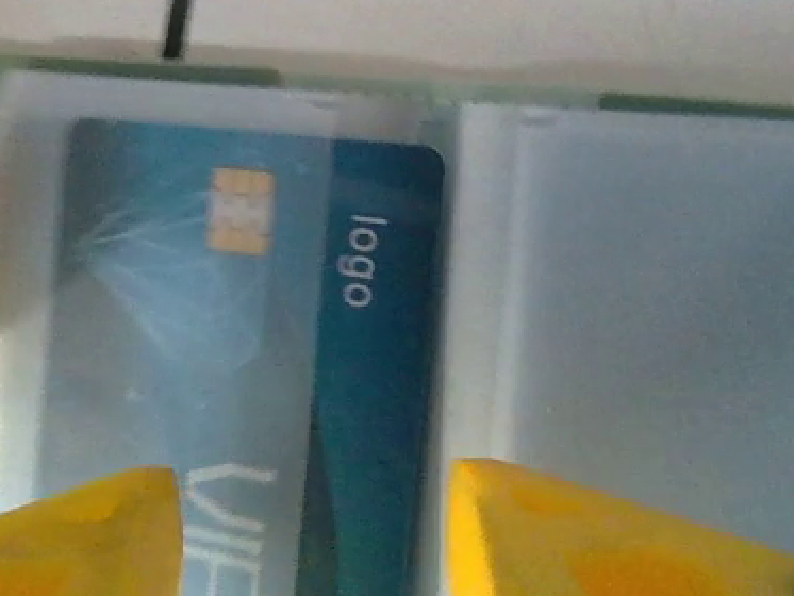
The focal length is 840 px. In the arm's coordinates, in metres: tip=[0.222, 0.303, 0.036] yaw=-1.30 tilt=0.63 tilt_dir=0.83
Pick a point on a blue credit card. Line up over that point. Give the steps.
Blue credit card: pixel (241, 296)
Going straight down, the gripper lands at: (349, 478)
Gap right in the image ≈ -0.014 m
Gap up in the image ≈ 0.023 m
Image right, in the arm's axes = (cos(yaw), sin(yaw)) = (cos(-1.30), sin(-1.30)) = (0.267, -0.964)
Image up, in the arm's axes = (-sin(yaw), cos(yaw)) = (0.964, 0.267)
Move = gap right × image right + gap up × image up = -0.014 × (0.267, -0.964) + 0.023 × (0.964, 0.267) = (0.018, 0.020) m
New position = tip + move = (0.222, 0.303) + (0.018, 0.020) = (0.240, 0.323) m
Distance to move = √(0.018² + 0.020²) = 0.027 m
Lined up before the move (within 0.02 m)? 0.027 ≥ 0.02, so no
